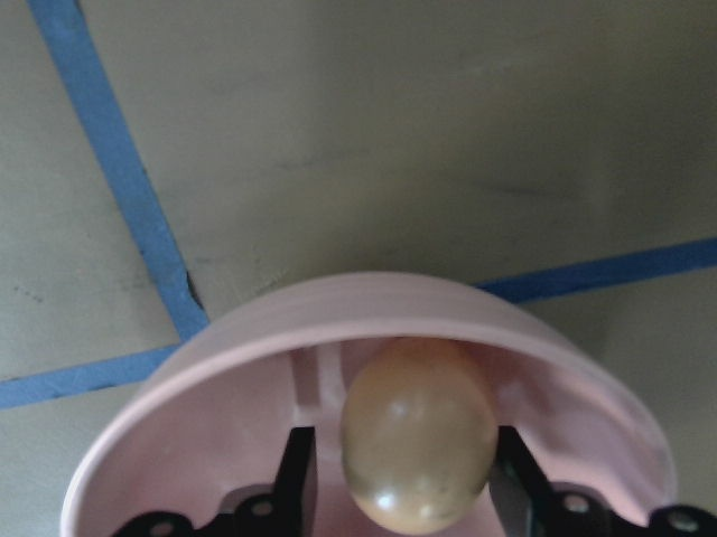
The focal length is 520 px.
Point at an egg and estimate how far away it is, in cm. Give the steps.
Location: (419, 427)
Endpoints: (341, 436), (496, 436)
Size in the image = 496 - 341 = 155 px
Physical size ≈ 3.9 cm
Distance from the camera = focal length * physical size / size in the image = 520 * 3.9 / 155 = 13.1 cm
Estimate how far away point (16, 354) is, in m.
0.148
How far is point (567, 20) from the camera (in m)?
0.116
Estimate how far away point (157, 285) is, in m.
0.140
